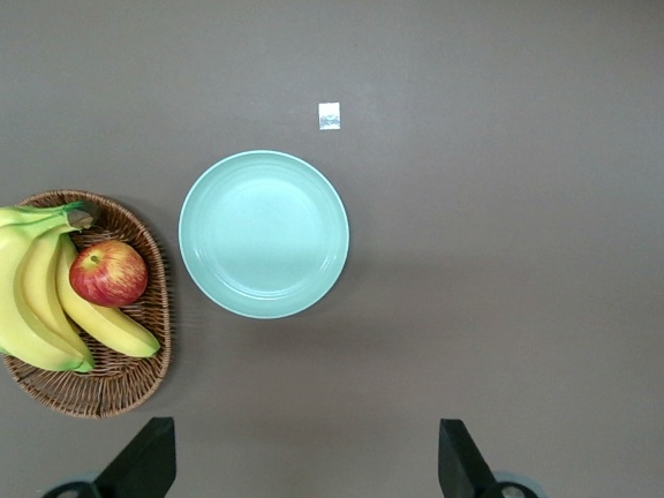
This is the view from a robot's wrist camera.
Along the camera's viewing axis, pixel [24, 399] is 22.7 inches out.
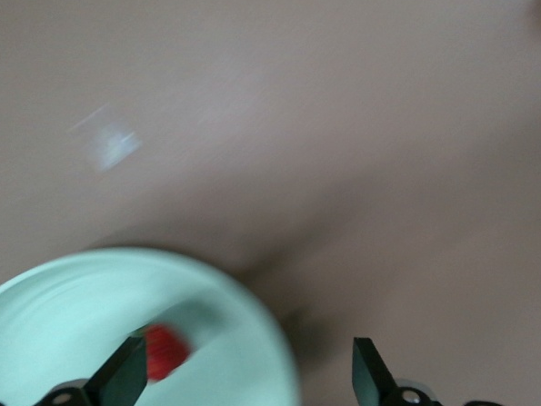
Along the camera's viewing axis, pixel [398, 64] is 8.7 inches out.
